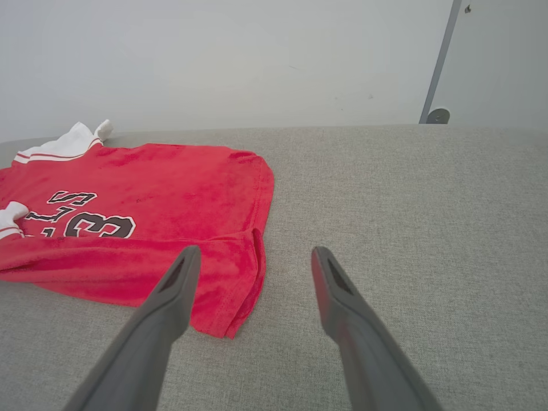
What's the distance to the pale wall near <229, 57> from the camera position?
55.5 cm.
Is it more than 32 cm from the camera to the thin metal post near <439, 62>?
Yep.
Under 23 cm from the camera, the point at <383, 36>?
Nope.
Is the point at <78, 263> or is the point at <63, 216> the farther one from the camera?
The point at <63, 216>.
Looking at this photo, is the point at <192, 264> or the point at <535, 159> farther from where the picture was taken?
The point at <535, 159>.
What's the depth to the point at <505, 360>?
19.7 cm.
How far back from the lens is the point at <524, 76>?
52.8 cm.
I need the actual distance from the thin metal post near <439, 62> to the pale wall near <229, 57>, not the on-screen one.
39.4 cm.
